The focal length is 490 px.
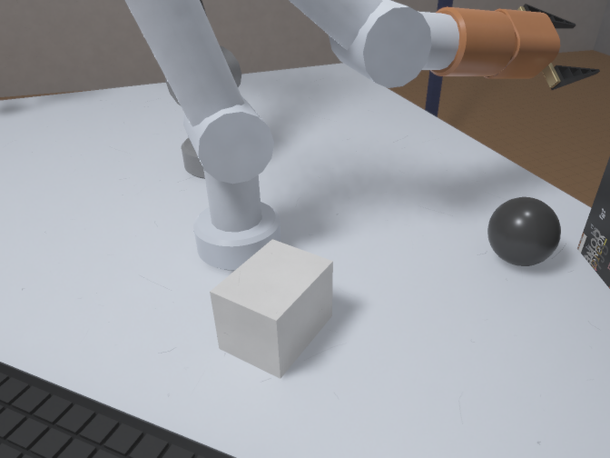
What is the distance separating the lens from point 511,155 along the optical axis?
2.169 m

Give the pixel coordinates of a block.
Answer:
[273, 306]

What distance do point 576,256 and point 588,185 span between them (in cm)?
170.7

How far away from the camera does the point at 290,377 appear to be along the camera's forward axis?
0.368 metres

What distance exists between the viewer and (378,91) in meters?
0.913

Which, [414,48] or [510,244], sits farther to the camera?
[510,244]

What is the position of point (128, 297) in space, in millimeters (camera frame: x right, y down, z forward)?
(-155, 60, 447)

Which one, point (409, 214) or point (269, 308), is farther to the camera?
point (409, 214)

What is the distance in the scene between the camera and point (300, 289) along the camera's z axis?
14.18 inches

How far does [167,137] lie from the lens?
73.9 cm

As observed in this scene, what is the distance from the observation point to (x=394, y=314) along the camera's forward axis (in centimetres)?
41.9

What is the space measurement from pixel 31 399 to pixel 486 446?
0.301 meters

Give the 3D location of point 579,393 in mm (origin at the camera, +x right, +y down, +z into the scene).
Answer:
(200, 120, 346)

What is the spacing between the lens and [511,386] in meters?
0.353

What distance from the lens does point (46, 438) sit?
315 mm

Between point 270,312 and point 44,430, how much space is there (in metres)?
0.155

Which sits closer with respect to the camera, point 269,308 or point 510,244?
point 269,308

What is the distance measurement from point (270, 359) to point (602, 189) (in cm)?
34.3
